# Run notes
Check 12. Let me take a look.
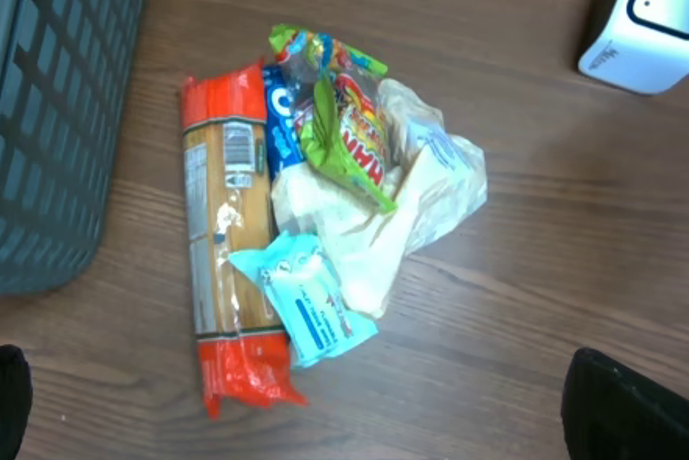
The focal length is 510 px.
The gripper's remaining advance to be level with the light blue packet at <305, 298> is 25.2 centimetres.
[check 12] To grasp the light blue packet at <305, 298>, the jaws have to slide right.
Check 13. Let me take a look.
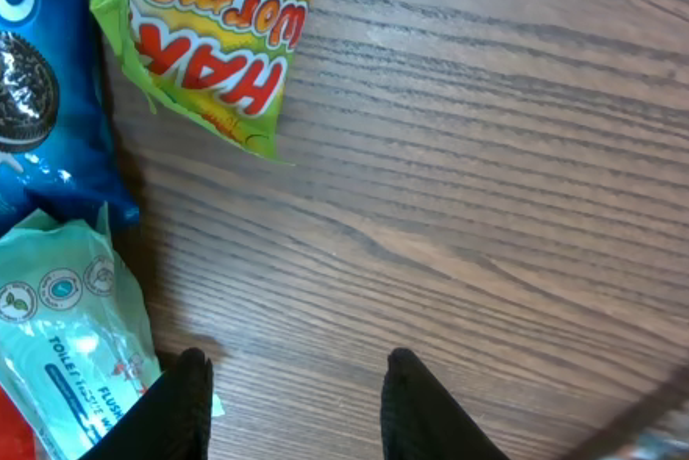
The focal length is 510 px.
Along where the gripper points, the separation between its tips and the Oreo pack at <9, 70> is 9.0 centimetres.
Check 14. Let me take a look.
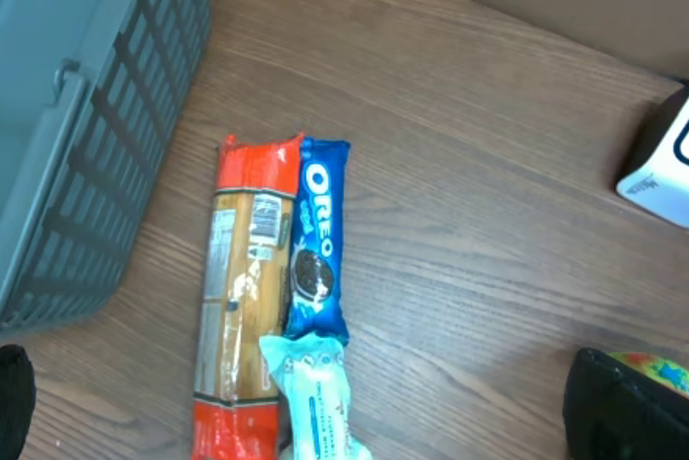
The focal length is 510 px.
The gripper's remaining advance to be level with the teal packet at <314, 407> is 22.5 centimetres.
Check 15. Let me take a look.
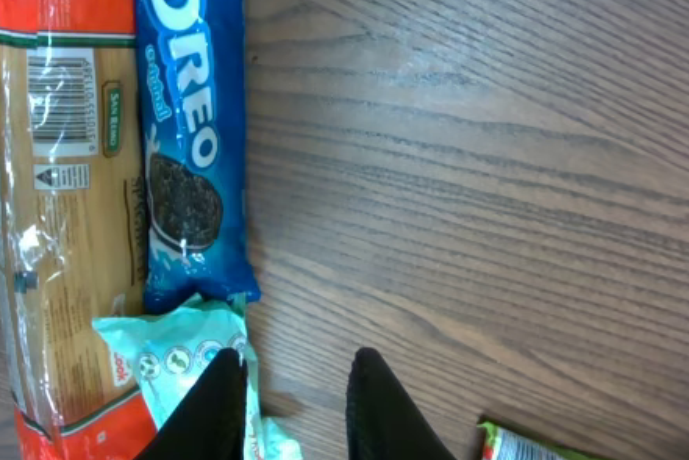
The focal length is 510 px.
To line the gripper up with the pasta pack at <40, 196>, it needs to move 10.5 centimetres left.
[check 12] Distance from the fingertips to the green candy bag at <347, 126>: 31.9 centimetres.
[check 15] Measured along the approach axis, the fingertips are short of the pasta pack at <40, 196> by 12.0 centimetres.
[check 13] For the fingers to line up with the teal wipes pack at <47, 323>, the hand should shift 8.4 centimetres left.
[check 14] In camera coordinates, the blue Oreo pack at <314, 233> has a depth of 46.3 centimetres.
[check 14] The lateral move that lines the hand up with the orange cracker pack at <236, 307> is 4.7 centimetres left.
